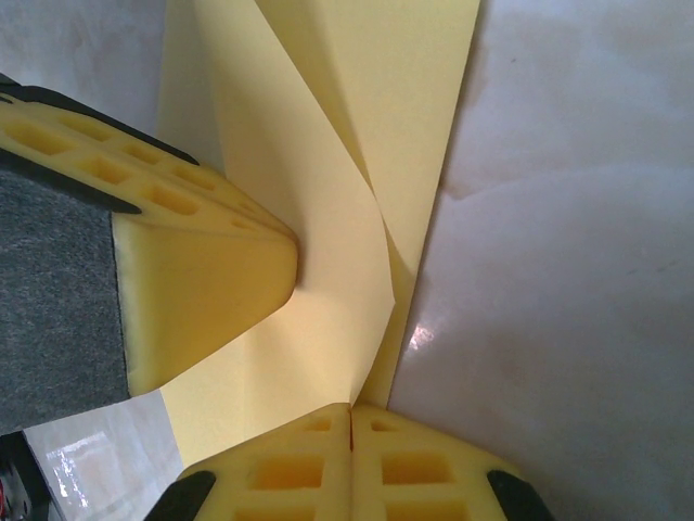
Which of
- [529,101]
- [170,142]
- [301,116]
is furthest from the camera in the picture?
[170,142]

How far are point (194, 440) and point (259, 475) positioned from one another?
0.274 ft

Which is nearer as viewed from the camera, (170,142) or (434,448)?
(434,448)

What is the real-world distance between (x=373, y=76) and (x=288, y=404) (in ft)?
0.26

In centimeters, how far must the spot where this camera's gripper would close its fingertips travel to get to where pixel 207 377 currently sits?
5.7

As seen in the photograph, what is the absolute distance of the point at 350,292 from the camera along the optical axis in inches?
3.54

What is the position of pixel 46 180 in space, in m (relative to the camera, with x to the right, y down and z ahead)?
(-0.044, -0.012, 0.062)

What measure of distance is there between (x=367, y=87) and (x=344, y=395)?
6.4 cm

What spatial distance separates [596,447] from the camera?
6.4 centimetres

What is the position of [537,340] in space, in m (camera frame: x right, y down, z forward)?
(0.030, 0.012, 0.067)

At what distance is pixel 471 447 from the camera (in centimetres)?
7.1

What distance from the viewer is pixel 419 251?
0.08 metres

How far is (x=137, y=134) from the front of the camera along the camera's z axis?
10.3cm

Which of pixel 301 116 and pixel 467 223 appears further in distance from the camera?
pixel 301 116

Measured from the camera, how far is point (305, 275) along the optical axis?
98 mm

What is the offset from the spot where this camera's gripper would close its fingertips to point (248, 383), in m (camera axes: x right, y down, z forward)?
(-0.028, -0.003, 0.024)

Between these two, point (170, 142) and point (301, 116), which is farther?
point (170, 142)

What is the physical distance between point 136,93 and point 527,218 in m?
0.13

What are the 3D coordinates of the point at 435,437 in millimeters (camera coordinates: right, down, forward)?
(15, 30, 74)

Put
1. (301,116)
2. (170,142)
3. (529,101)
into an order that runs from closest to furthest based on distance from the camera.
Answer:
(529,101), (301,116), (170,142)

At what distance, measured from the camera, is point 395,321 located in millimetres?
84

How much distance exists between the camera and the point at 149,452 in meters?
0.17

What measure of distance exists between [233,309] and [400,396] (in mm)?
38

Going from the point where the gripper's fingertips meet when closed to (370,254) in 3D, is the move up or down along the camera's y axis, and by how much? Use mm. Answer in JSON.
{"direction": "up", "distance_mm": 37}

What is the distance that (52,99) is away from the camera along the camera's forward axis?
0.09 metres

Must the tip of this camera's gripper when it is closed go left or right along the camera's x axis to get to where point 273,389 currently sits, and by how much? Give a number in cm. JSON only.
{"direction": "left", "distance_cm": 2.0}

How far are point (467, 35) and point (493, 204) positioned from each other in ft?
0.09
